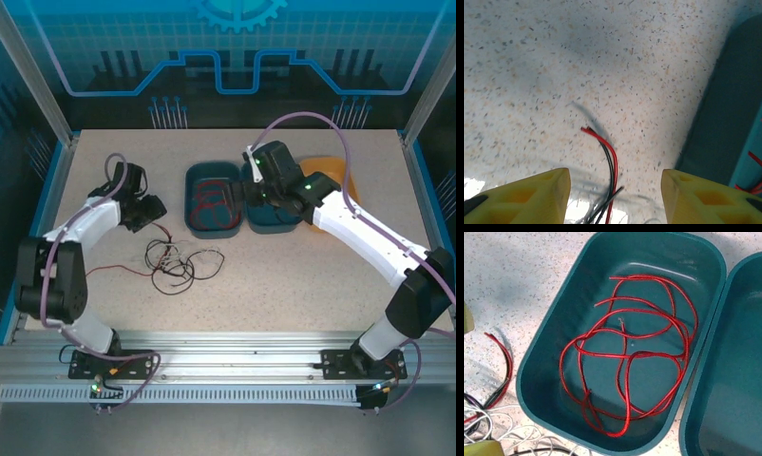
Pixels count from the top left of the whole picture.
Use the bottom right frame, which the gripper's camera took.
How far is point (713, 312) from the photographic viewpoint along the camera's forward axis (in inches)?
10.64

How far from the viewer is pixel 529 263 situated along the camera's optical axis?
0.43 m

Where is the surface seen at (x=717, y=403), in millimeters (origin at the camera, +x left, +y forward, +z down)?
(-112, 300, 64)

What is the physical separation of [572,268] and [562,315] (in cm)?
5.4

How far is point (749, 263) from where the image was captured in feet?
0.93

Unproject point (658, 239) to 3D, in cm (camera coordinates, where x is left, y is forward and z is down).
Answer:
(-5.4, 33.2, -12.2)

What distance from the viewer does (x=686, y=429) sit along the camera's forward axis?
0.800ft

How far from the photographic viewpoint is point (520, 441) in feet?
1.12

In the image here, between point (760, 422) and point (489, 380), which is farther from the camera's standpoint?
point (489, 380)

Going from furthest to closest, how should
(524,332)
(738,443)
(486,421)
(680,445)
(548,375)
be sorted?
(524,332) → (486,421) → (548,375) → (738,443) → (680,445)

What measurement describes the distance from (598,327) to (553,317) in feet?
0.20

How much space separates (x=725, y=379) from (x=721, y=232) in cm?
20.5

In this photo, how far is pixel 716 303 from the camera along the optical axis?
10.74 inches

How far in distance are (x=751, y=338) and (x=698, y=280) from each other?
0.10m

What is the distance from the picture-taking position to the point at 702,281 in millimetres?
345

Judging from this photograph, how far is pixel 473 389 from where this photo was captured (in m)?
0.38

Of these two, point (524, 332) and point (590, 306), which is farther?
point (524, 332)
